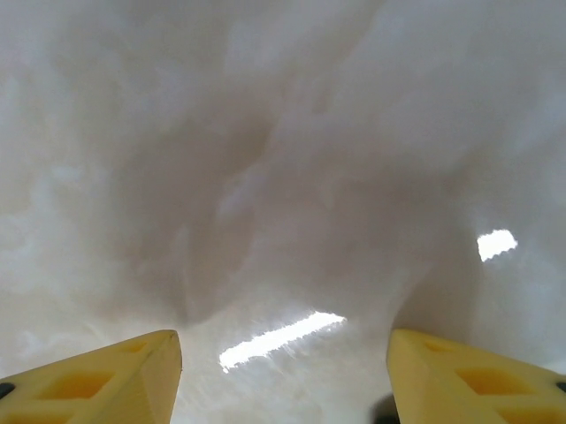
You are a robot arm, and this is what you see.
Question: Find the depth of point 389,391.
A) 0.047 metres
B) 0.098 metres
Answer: B

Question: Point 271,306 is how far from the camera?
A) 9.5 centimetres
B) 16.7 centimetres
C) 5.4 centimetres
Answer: A

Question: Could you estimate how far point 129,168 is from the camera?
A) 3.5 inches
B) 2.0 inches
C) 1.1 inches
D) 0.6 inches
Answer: A

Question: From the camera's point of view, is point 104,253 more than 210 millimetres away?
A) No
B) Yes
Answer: A

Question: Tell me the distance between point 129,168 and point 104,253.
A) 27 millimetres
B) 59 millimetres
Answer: A

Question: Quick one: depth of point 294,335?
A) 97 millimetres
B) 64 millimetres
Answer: A

